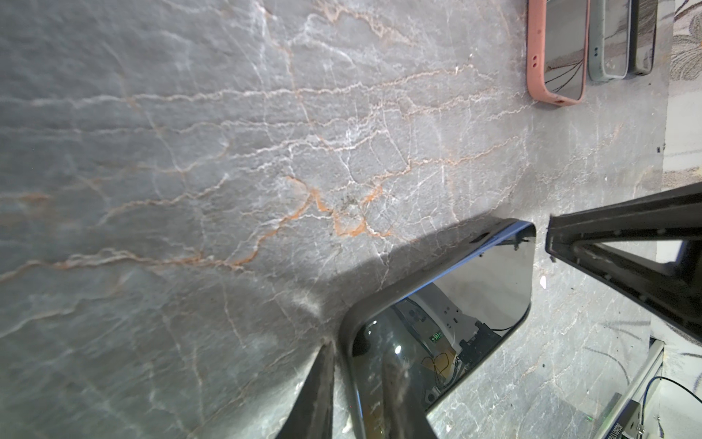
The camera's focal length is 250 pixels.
**Question:** checking depth order, point (177, 198) or point (486, 339) nearer the camera?
**Answer:** Point (177, 198)

**Question:** checking depth order, point (486, 28) or point (605, 304) nearer the camera?
**Answer:** Point (486, 28)

**Question:** checking depth order, point (403, 252) or point (120, 389) nearer the camera?
**Answer:** Point (120, 389)

